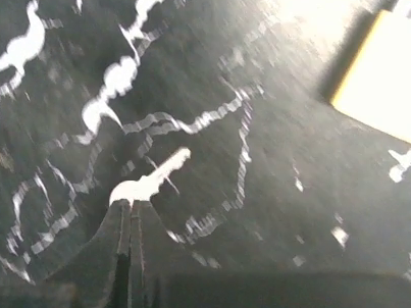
1. At what distance from the camera does the key at (x=151, y=182) appear, in inches? Reply in plain English.
The camera is separated from the key at (x=151, y=182) by 6.3 inches.
2. Q: distance between point (x=19, y=91) and the key at (x=151, y=182), in inches? Reply in plain English.
The vector from point (x=19, y=91) to the key at (x=151, y=182) has a length of 2.3 inches.
3. What distance separates point (x=166, y=8) from the camera, in inches? Reply in plain English.
From where the picture was taken, point (x=166, y=8) is about 5.6 inches away.
4. Can you tell how far point (x=110, y=170) is from the camera, in inches? Reply in plain English.
The picture puts point (x=110, y=170) at a depth of 6.3 inches.
5. What's the distance to point (x=119, y=22) from the camera position, in inches? Reply in plain English.
In this image, the depth of point (x=119, y=22) is roughly 5.6 inches.
